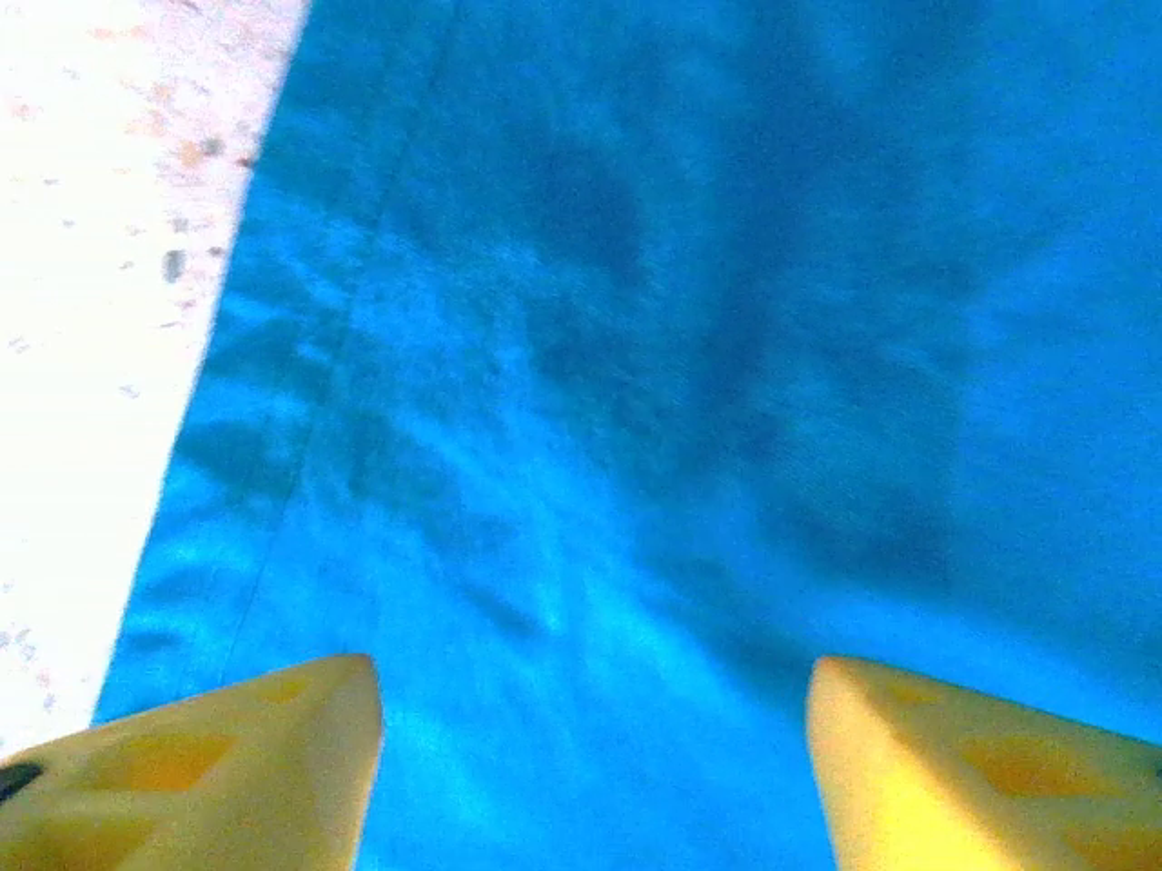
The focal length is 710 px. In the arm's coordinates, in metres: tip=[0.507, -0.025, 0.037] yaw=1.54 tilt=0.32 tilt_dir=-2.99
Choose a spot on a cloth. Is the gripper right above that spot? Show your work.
Cloth: pixel (676, 352)
Spot straight below the gripper: (599, 622)
Offset right in the picture ≈ 0.012 m
Offset up in the picture ≈ 0.043 m
Picture right, in the arm's axes = (cos(yaw), sin(yaw)) = (cos(1.54), sin(1.54)) = (0.031, 1.000)
Picture up, in the arm's axes = (-sin(yaw), cos(yaw)) = (-1.000, 0.031)
Move = offset right * picture right + offset up * picture up = 0.012 * (0.031, 1.000) + 0.043 * (-1.000, 0.031) = (-0.043, 0.013) m
Target = tip + move = (0.507, -0.025) + (-0.043, 0.013) = (0.464, -0.012) m
Distance to move = sqrt((-0.043)^2 + 0.013^2) = 0.045 m
Lined up (within 0.02 m)? 0.045 >= 0.02, so no
